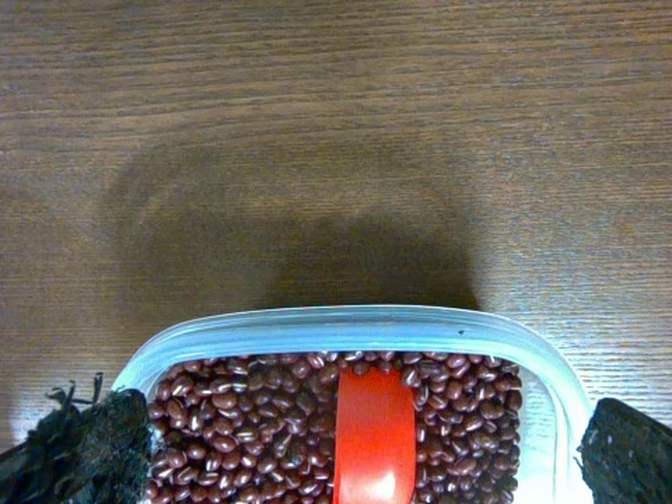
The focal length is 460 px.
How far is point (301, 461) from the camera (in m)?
0.173
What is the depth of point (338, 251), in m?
0.209
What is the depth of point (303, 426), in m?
0.170
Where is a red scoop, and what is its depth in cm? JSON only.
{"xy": [375, 408], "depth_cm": 16.3}
